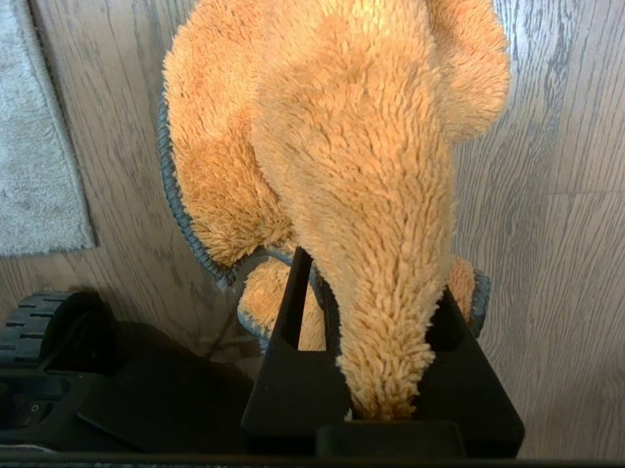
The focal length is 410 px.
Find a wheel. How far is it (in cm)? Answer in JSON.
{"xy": [46, 314], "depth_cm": 44.3}
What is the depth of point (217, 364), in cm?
57.0
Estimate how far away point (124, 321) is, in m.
0.553
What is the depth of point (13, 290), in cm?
54.0
